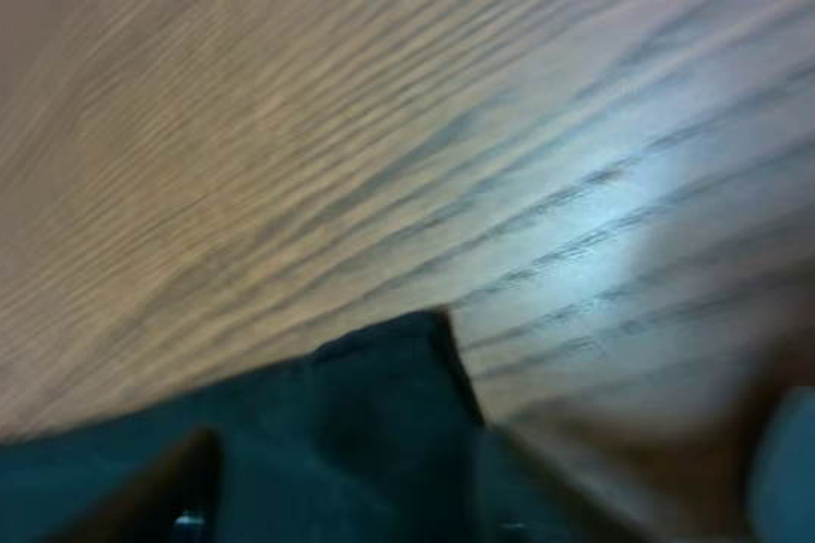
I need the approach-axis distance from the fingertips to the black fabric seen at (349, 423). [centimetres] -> approximately 3 centimetres
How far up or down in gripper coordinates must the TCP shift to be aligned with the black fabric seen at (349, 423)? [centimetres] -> down: 2 centimetres
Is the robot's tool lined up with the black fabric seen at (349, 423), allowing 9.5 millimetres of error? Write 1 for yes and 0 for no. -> 0
